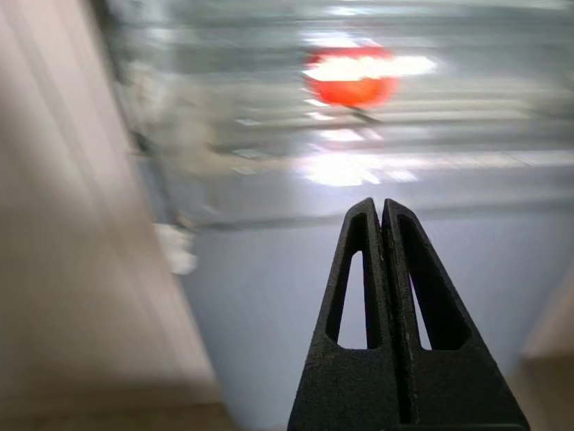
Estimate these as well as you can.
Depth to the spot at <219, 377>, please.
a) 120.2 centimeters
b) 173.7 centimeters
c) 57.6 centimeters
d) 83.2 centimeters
d
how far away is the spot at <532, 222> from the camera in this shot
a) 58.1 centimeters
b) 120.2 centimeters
a
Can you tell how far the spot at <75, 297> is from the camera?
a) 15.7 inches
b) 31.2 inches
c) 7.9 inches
b
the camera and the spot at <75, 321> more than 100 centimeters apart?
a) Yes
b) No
b
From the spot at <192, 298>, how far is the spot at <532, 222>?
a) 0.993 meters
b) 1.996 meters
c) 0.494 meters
c
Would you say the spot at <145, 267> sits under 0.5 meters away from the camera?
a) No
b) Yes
a
